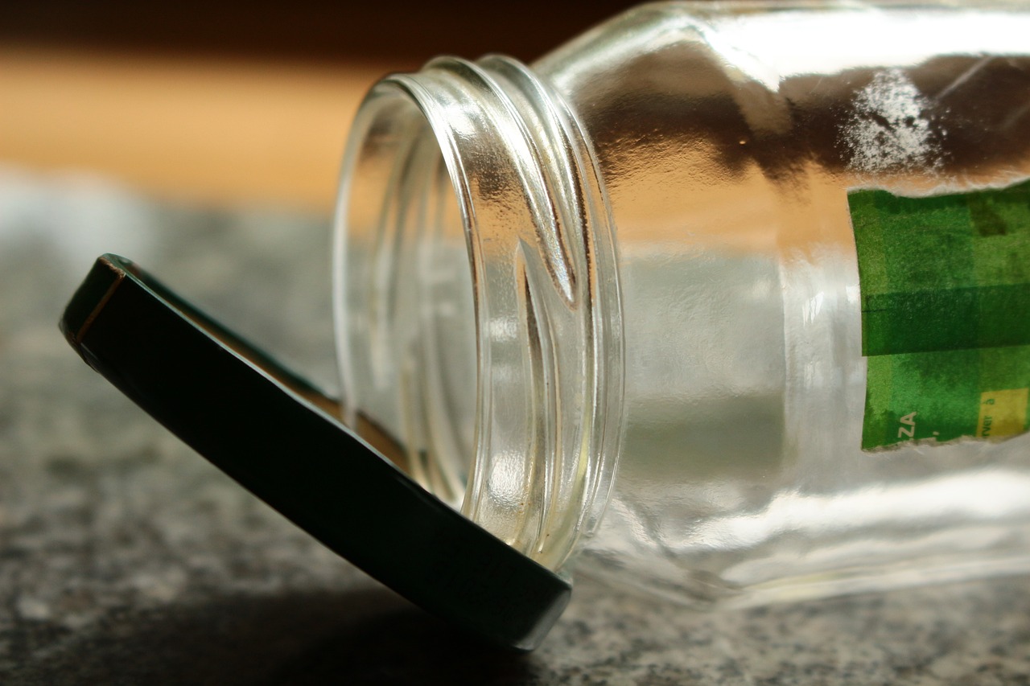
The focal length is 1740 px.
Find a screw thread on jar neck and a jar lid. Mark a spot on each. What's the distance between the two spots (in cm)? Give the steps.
Screw thread on jar neck: at (496, 275), depth ≈ 18.9 cm
Jar lid: at (304, 457), depth ≈ 18.0 cm
Difference across the image ≈ 2.8 cm
Depth difference = 18.9 - 18.0 = 0.9 cm
Straight-line distance = sqrt(difference across the image^2 + depth difference^2) = sqrt(2.8^2 + 0.9^2) = 2.9 cm
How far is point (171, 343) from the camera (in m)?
0.180
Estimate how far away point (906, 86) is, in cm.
19.9
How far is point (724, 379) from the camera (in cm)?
19.2
